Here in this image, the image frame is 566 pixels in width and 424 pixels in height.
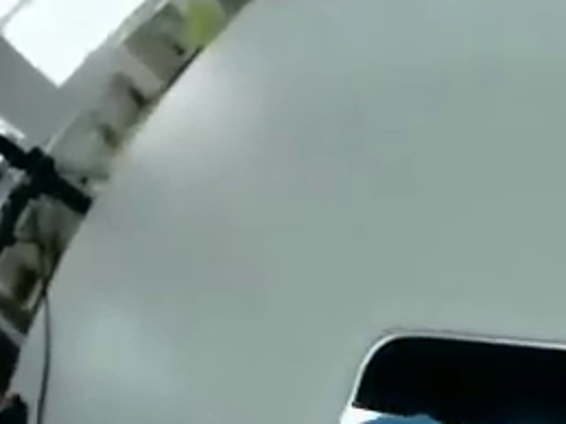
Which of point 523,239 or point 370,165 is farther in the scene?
point 370,165

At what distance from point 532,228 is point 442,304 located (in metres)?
0.048

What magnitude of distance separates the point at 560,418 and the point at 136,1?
5.612 metres

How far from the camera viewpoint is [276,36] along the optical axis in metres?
0.552

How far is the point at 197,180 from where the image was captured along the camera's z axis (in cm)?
39.8

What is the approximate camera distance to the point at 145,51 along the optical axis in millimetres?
4388

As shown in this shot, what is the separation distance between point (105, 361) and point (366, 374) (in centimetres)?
24.2

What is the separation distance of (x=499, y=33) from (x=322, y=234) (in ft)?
0.592

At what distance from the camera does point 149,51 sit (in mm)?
4409

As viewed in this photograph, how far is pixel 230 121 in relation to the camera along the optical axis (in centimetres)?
44.2

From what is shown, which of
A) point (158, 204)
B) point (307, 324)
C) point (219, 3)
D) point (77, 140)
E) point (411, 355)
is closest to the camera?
point (411, 355)

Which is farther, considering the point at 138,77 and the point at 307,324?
the point at 138,77

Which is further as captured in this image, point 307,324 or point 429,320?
point 307,324

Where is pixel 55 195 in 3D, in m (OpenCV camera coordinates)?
(-0.447, -0.060, 0.835)

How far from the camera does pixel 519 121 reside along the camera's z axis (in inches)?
8.09

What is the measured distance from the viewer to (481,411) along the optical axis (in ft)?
0.412

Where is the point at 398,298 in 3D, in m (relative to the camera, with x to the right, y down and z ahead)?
(0.047, 0.035, 0.183)

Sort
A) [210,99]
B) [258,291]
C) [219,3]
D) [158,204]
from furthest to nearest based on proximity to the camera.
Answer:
[219,3] → [210,99] → [158,204] → [258,291]

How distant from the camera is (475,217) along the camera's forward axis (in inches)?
7.26

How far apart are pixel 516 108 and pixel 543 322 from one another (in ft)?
0.408

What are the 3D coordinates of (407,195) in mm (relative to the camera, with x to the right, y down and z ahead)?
(59, -9, 219)

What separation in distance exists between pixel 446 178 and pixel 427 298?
0.066 meters

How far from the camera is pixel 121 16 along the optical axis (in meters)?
4.661
